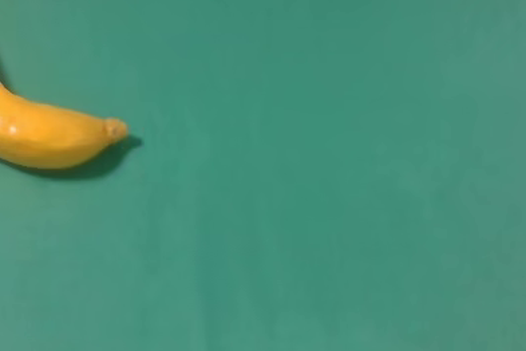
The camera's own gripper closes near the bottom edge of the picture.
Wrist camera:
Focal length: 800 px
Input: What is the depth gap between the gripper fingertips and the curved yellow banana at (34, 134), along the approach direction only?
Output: 10.9 in.
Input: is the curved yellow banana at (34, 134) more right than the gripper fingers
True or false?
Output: False.
